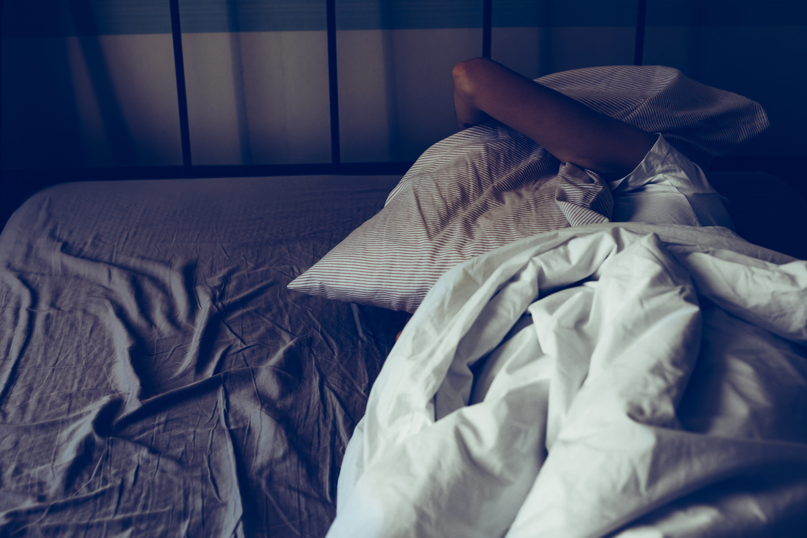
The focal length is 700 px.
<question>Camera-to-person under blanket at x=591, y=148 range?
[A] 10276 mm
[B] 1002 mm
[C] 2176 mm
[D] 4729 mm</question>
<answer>B</answer>
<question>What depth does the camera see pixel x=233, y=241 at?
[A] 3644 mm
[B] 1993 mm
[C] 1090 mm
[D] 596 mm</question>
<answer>C</answer>
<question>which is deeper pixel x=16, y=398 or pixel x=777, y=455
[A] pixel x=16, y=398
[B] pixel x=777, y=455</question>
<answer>A</answer>
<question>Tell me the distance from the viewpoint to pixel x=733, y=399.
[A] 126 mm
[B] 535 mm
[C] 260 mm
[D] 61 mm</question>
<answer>B</answer>
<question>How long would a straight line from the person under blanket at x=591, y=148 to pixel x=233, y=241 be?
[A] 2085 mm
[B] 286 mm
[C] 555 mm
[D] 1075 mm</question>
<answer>C</answer>
